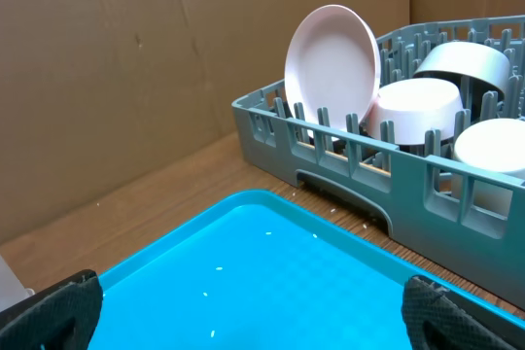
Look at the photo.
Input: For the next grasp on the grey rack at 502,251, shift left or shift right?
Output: right
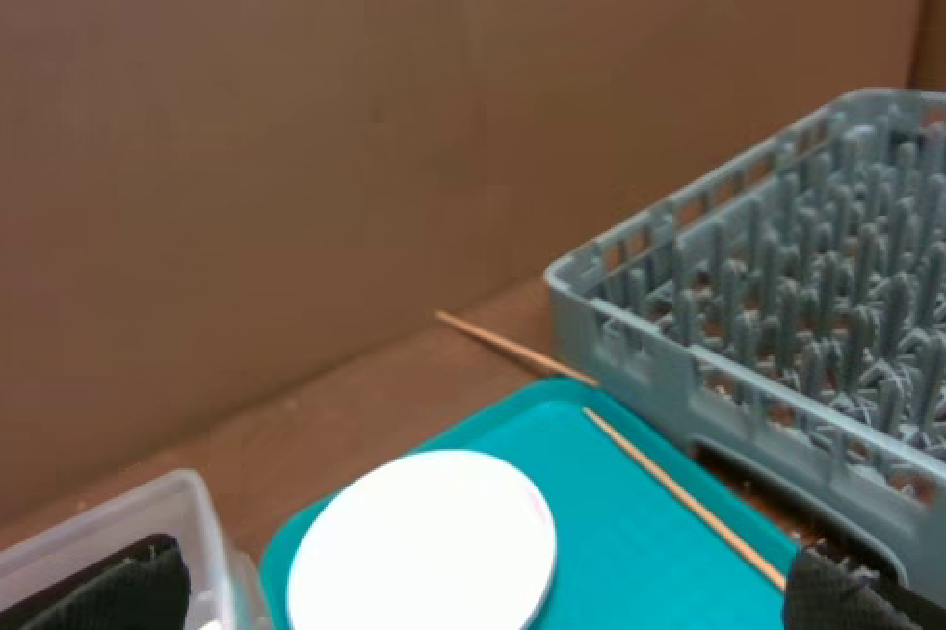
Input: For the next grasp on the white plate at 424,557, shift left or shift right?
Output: left
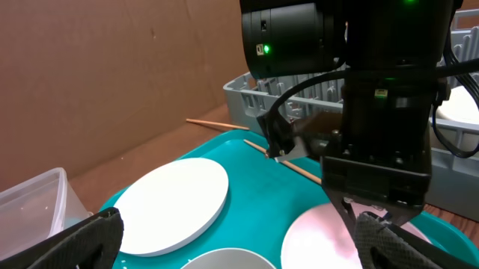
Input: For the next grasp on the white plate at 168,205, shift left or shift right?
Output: left
